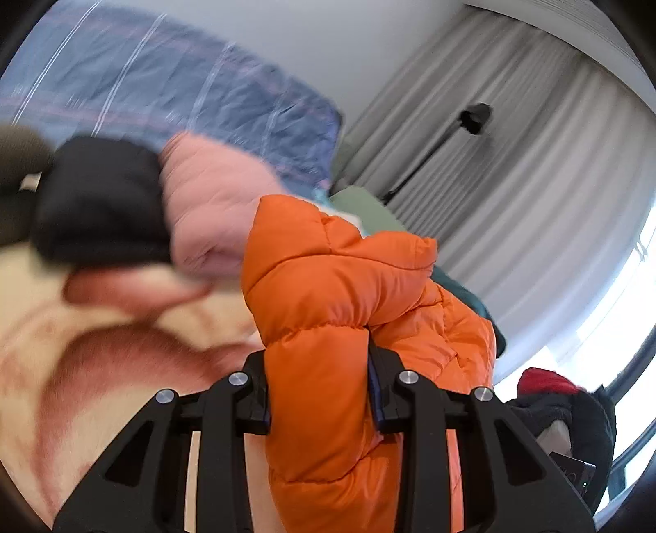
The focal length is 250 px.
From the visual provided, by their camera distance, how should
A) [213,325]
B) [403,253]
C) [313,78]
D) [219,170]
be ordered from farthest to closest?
[313,78], [219,170], [213,325], [403,253]

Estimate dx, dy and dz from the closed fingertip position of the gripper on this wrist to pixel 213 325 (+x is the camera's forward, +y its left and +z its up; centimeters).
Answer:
(10.5, 11.1, -2.3)

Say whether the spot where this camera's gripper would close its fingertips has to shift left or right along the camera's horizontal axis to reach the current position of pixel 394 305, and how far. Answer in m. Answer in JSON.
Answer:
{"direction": "right", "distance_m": 0.031}

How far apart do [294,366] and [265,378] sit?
13 millimetres

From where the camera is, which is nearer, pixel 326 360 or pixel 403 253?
pixel 326 360

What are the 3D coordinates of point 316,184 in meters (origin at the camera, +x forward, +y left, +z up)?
(1.071, 0.034, 0.365)

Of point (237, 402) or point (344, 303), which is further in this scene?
point (344, 303)

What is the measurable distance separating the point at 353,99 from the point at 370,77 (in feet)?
0.605

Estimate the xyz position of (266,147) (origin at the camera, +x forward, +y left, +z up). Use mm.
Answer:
(873, 221, 458)

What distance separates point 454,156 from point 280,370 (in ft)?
4.169

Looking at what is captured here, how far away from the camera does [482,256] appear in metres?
1.011

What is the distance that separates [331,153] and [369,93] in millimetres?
576

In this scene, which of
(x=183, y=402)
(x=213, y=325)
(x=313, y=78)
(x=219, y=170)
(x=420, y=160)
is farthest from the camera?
(x=420, y=160)

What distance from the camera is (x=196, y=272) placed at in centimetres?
27.1

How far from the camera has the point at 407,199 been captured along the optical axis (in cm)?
119.9

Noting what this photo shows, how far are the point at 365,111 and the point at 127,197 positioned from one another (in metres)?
1.513

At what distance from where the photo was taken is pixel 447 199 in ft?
3.467

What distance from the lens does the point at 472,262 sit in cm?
104.2

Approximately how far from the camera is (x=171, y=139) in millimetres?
338

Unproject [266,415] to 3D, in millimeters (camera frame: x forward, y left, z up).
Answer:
(67, 18, -45)

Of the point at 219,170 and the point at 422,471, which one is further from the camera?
the point at 219,170

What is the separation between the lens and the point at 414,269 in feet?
0.363

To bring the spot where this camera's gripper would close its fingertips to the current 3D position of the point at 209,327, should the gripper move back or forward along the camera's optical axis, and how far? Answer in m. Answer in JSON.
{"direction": "forward", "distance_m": 0.099}

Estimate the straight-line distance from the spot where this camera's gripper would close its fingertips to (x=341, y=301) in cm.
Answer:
4.8

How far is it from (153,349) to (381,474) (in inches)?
7.78

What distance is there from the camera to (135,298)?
192 mm

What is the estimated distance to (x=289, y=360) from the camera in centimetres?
8.1
